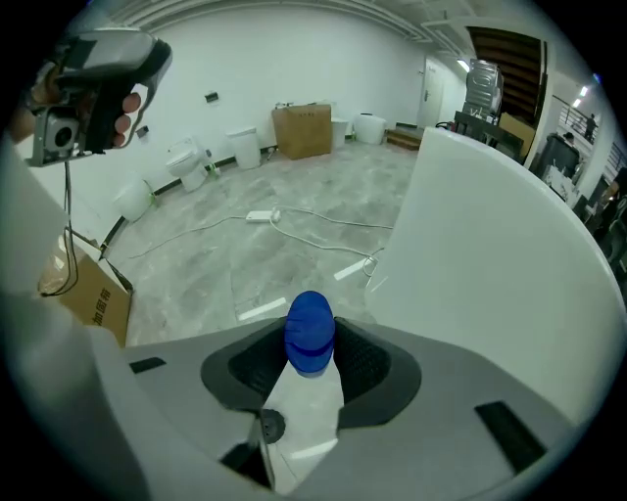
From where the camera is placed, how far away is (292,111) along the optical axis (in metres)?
1.308

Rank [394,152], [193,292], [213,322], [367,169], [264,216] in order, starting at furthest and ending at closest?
[394,152] > [367,169] > [264,216] > [193,292] > [213,322]

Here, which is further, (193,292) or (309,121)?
(309,121)

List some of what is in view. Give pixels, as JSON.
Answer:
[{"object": "blue cap", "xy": [310, 331]}]

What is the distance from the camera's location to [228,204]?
1146 mm

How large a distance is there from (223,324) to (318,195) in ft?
3.337

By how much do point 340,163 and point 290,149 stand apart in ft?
2.232

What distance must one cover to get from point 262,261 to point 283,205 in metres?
0.486

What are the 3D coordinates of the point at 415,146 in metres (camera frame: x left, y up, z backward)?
(-1.913, 1.861, -2.093)

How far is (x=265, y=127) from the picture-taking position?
1.890 meters

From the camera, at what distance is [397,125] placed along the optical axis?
8.679 feet

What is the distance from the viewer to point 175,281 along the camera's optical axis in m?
0.665

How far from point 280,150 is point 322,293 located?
2282 millimetres

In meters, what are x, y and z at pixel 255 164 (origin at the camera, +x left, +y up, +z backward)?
(0.726, 1.039, -1.671)

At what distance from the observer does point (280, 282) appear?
2.117 feet

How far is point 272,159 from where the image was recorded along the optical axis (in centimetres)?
188.1

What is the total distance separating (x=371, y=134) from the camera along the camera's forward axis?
216.9 centimetres

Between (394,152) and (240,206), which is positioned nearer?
(240,206)
